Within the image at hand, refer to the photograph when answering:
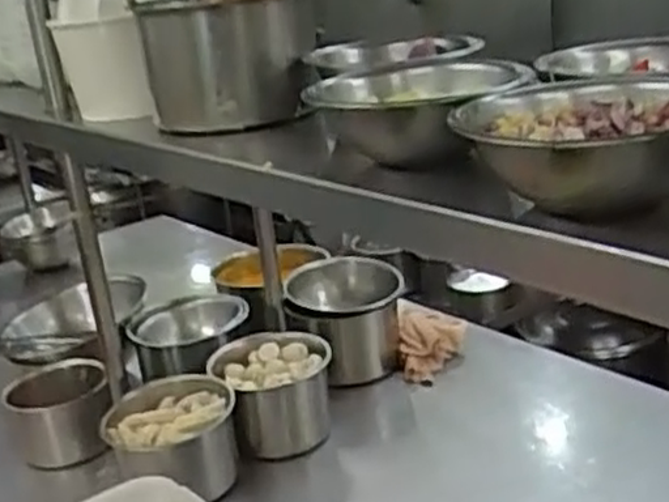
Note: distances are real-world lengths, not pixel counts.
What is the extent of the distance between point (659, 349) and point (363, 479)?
3.699 feet

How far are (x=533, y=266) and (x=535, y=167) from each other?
5.2 cm

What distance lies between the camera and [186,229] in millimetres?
2038

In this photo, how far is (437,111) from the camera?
1.772ft

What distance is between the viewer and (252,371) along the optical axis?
1163 millimetres

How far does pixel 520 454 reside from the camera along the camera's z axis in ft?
3.642

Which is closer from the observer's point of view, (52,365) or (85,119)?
(85,119)

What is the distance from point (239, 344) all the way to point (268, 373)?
7.2 cm

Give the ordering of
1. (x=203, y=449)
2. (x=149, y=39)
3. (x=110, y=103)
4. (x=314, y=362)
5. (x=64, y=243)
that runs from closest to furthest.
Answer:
(x=149, y=39)
(x=110, y=103)
(x=203, y=449)
(x=314, y=362)
(x=64, y=243)

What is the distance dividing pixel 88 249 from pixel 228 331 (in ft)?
0.919

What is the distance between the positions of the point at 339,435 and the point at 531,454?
0.796 feet

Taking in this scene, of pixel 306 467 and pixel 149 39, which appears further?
pixel 306 467

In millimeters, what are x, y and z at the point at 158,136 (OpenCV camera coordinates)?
(-158, -103, 816)

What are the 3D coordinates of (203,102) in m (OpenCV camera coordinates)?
(-0.113, -0.128, 0.783)

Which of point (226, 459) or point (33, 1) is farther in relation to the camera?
point (226, 459)

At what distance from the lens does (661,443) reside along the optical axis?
1.096 metres

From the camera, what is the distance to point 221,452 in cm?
106.2

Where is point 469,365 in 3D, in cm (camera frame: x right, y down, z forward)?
(19.6, 16.6, 130.9)

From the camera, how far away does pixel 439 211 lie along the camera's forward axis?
53.2cm

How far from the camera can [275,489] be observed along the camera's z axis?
108.8cm

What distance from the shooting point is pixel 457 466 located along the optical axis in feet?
3.622

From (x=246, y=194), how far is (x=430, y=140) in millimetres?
174

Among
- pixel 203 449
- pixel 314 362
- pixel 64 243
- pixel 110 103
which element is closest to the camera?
pixel 110 103
